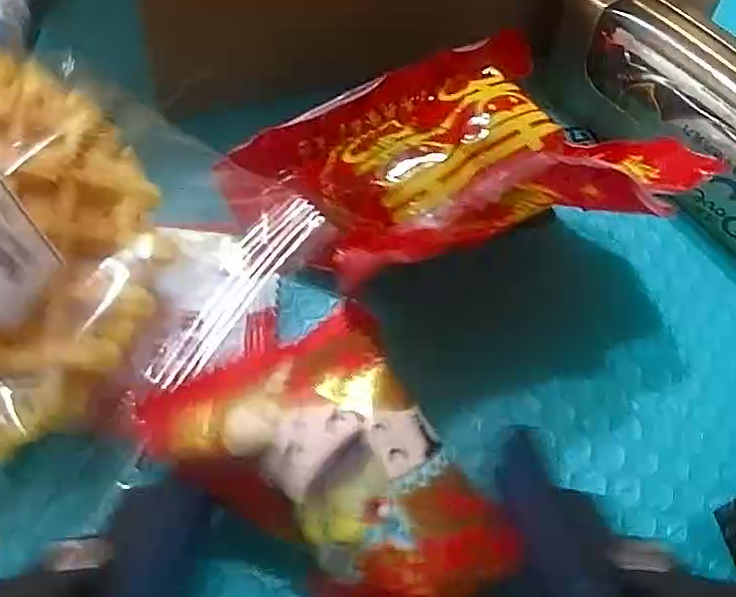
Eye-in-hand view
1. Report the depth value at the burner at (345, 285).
No burner in view, so I can't say.
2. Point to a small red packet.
(355, 501)
